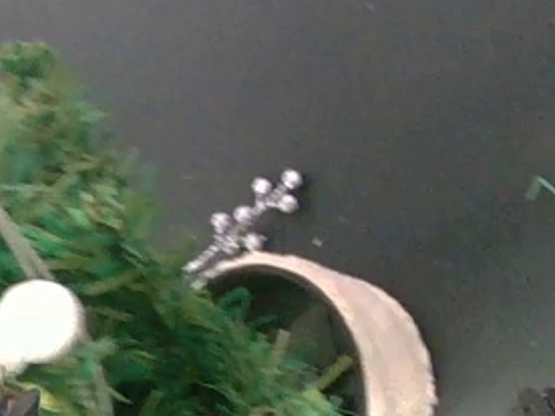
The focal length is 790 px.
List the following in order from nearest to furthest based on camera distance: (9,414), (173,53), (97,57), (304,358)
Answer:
(9,414), (304,358), (173,53), (97,57)

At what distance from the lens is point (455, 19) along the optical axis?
1.097 ft

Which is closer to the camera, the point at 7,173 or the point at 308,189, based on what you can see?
the point at 7,173

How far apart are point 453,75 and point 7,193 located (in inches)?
8.43

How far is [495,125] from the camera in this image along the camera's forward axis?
0.32 metres

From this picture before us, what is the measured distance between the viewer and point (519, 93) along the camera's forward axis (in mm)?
315

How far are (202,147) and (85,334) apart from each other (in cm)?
27.0

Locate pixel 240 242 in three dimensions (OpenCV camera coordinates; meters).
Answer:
(-0.018, 0.016, 0.391)

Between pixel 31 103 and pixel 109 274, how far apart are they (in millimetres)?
64

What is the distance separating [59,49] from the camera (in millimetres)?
504

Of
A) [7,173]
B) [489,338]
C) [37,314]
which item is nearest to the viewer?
[37,314]

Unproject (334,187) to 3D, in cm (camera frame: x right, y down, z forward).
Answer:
(2.6, -1.0, 36.4)

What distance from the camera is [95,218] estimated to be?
0.17 m

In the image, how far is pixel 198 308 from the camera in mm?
206

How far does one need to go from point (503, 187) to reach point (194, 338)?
6.32 inches

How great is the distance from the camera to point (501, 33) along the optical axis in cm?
32.1

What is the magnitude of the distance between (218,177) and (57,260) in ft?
0.78

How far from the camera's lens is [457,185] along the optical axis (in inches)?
12.88

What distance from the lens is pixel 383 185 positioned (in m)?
0.35

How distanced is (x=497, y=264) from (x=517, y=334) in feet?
0.09

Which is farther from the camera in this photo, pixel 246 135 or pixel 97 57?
pixel 97 57

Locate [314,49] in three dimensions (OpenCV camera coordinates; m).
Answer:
(0.018, -0.077, 0.378)

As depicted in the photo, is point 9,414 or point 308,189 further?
point 308,189
